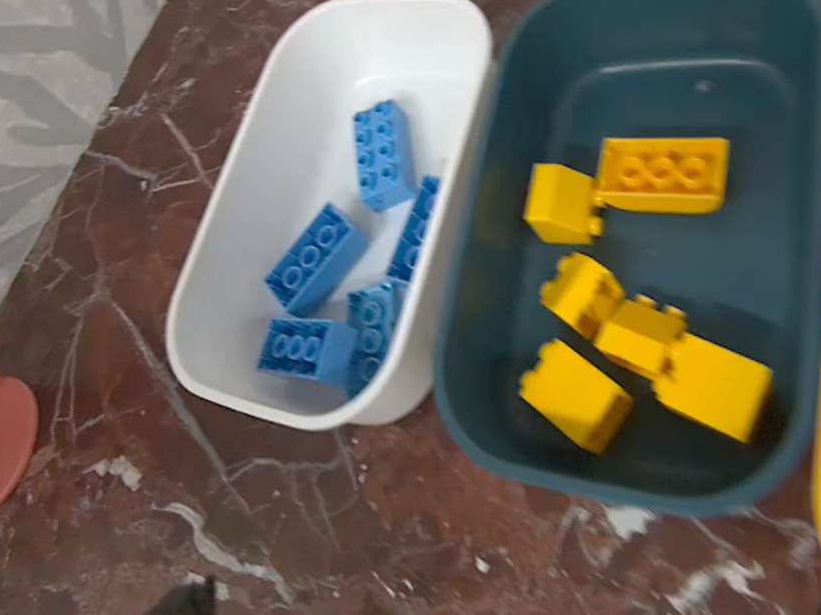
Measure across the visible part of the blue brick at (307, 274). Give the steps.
True size ≈ 6.6 cm
Opposite edges: (282, 306), (349, 221)
Size in pixels = √((349 - 282)² + (306 - 221)²) = 108 px
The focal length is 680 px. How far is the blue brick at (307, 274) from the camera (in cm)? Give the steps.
Distance = focal length · true size / size in pixels = 680 · 6.6 / 108 = 41.6 cm
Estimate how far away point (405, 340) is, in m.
0.326
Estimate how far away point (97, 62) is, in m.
0.673
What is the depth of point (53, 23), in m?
0.634
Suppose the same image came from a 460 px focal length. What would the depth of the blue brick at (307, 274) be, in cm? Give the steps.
Distance = focal length · true size / size in pixels = 460 · 6.6 / 108 = 28.1 cm
